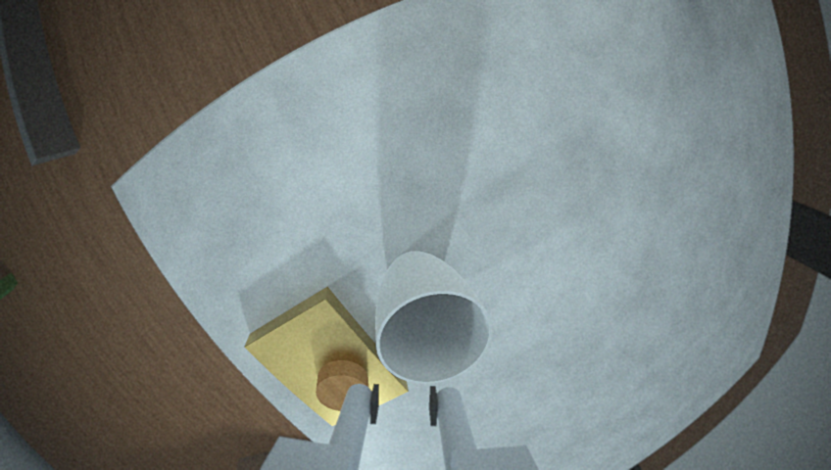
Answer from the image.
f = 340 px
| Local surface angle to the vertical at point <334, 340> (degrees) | 90 |
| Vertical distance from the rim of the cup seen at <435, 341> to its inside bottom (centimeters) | 7.8 |
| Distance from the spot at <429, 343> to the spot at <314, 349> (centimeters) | 9.1 |
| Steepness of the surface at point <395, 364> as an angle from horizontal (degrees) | 89 |
